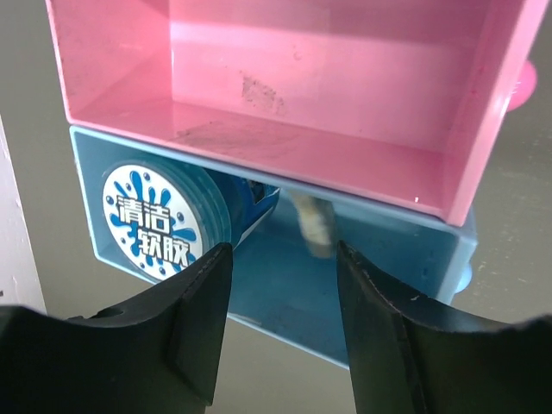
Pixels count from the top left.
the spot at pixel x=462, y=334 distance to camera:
1.7 in
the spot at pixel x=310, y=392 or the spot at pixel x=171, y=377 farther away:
the spot at pixel x=310, y=392
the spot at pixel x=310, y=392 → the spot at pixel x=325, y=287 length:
5.0 in
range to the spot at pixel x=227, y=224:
6.1 in
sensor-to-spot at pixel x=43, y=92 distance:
10.3 in
